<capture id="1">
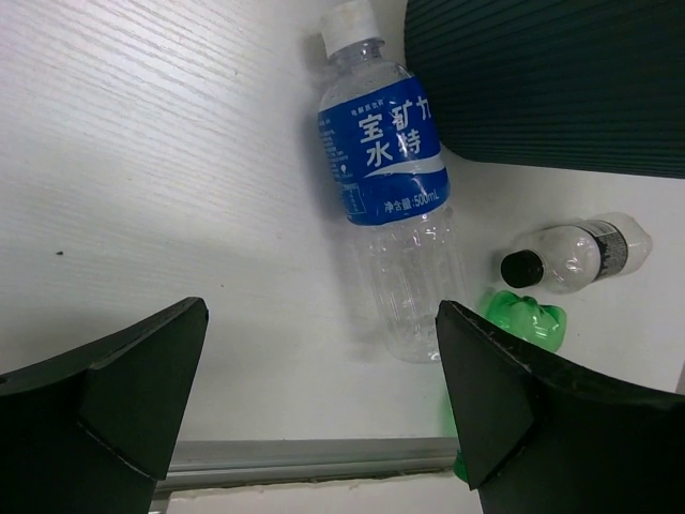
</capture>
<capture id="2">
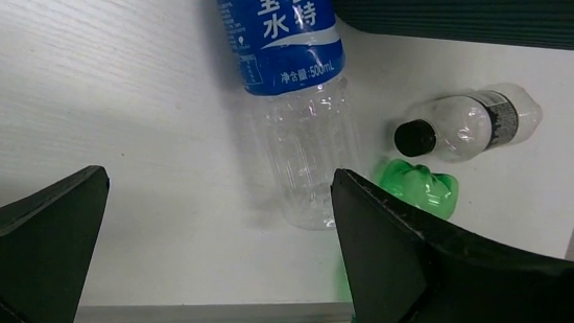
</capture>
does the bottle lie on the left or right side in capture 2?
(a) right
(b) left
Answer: a
